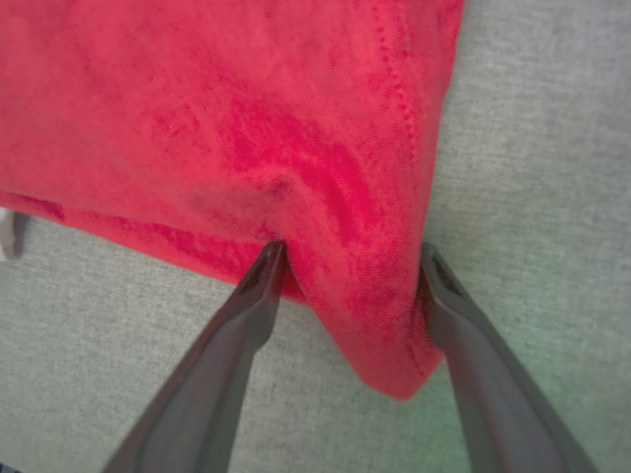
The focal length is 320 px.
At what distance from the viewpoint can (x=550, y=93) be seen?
96 millimetres

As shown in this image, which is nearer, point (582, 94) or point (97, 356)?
point (582, 94)

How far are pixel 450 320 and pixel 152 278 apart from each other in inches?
5.11

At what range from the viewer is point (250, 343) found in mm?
78

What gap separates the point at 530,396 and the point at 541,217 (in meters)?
0.06

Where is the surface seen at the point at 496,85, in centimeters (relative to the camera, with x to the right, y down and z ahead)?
(6.0, -5.1, 10.1)

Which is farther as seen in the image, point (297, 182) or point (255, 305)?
point (297, 182)

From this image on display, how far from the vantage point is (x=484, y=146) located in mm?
103

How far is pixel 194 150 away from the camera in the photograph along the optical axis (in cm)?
10.9

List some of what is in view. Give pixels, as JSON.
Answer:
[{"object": "garment", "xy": [188, 98]}]

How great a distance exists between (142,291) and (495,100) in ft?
0.53

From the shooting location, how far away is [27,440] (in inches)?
6.09

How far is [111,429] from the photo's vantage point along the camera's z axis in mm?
151

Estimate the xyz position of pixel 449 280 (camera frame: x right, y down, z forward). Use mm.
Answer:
(36, 12, 84)

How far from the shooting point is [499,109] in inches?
3.98

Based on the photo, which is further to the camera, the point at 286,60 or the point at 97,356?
the point at 97,356

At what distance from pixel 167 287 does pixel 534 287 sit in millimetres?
145

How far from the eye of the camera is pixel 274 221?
0.11m
